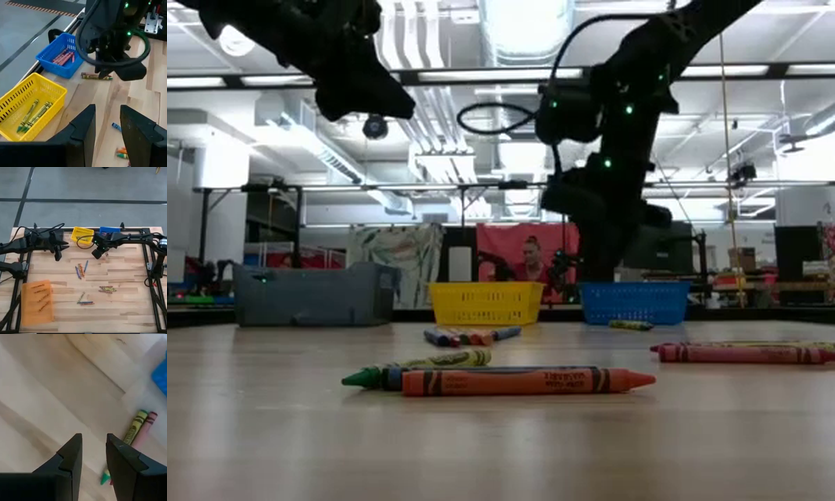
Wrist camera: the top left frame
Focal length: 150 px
Operator: whats the distance to the yellow bin at (20, 109) from the gripper fingers
Give it in centimetres.
Robot: ~32.9 centimetres.
